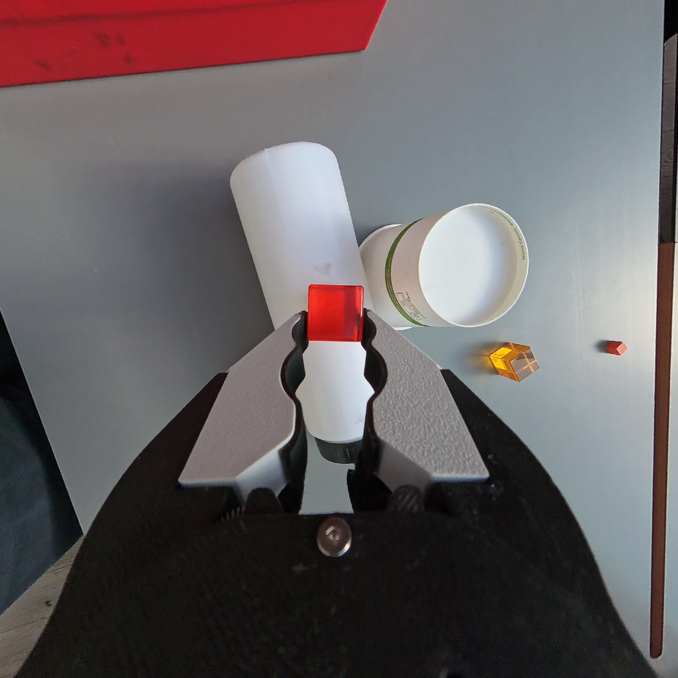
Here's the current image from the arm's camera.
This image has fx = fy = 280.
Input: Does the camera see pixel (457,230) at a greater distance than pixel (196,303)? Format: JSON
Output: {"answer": false}
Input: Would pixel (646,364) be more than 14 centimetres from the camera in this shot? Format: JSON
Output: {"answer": true}
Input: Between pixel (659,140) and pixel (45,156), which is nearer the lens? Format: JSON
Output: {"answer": "pixel (45,156)"}
